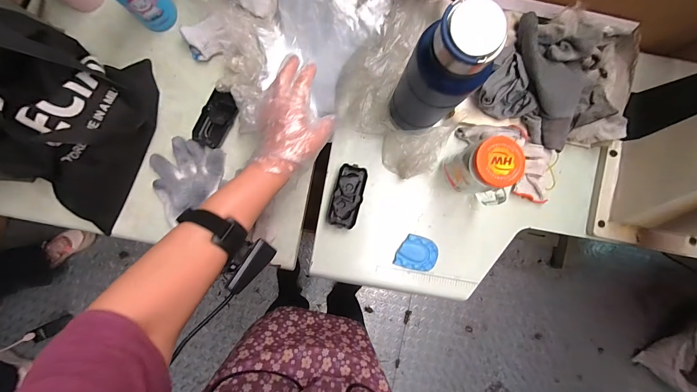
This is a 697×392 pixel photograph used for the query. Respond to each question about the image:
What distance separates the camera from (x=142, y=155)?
1.790 feet

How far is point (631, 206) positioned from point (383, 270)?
0.446 meters

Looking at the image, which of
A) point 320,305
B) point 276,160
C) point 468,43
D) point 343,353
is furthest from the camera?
point 320,305

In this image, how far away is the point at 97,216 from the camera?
0.527 metres

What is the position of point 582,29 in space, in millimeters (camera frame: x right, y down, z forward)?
(380, -270, 488)

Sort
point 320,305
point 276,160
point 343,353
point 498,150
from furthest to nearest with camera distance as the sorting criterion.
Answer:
point 320,305, point 343,353, point 498,150, point 276,160

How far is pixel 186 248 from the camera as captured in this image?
0.993ft

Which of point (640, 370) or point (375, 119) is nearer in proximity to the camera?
point (375, 119)

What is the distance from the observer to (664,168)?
0.488 m

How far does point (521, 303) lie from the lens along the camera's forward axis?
1.375m

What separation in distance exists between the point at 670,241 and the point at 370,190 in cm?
57.4

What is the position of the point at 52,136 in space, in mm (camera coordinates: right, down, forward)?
(-428, -86, 433)

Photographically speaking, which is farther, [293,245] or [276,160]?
[293,245]

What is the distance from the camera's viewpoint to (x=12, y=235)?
1.266 m

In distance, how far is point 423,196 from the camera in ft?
1.829

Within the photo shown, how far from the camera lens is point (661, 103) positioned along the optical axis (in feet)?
1.705

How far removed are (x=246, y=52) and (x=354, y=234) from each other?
0.367m

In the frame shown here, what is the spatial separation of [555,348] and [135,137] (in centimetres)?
177.3

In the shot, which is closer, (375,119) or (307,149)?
(307,149)

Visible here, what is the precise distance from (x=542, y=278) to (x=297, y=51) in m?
1.451

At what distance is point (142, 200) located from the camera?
22.08 inches

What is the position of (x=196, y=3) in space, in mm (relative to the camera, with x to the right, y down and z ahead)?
(-263, -331, 518)

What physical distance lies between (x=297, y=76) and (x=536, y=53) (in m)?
0.388
